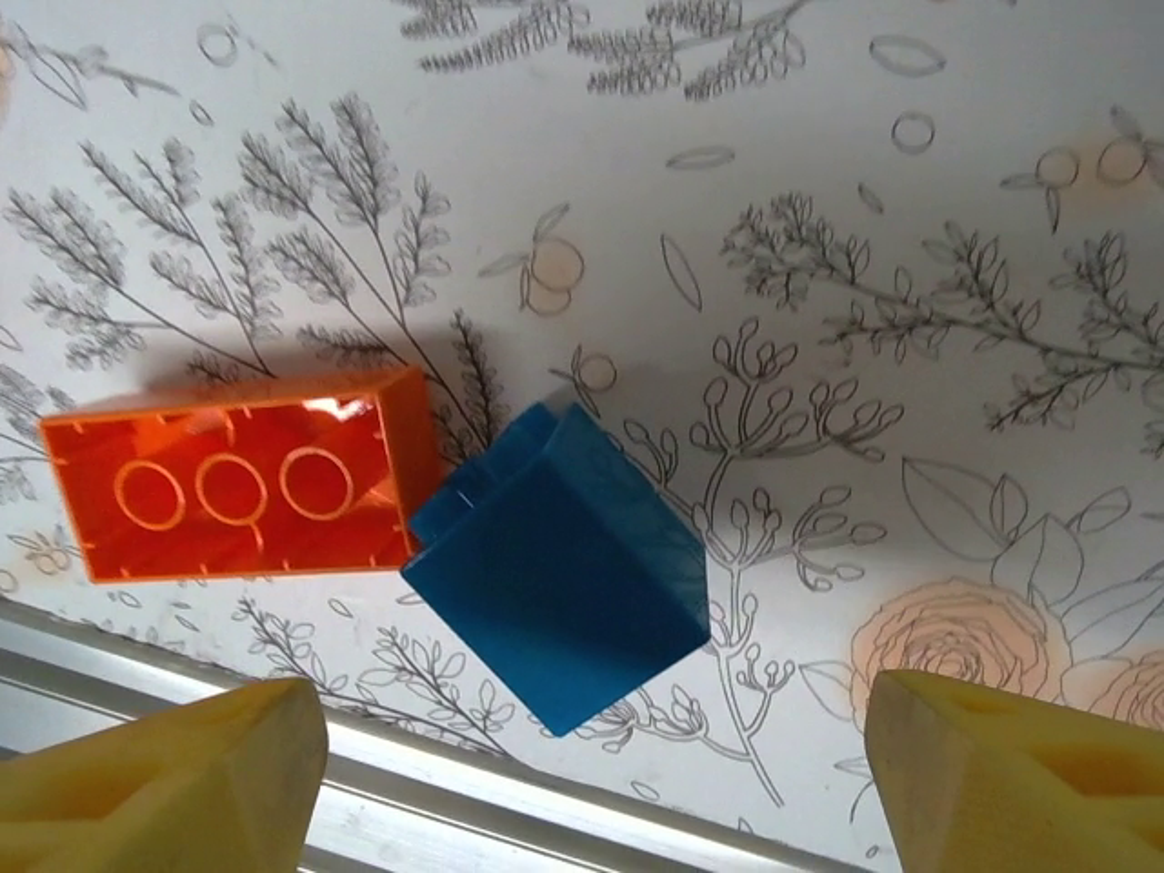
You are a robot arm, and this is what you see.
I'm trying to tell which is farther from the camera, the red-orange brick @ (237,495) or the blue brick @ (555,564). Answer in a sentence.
The red-orange brick is further.
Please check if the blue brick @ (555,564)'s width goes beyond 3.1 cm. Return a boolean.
True
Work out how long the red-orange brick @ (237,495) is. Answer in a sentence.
I make the red-orange brick @ (237,495) about 6.7 cm.
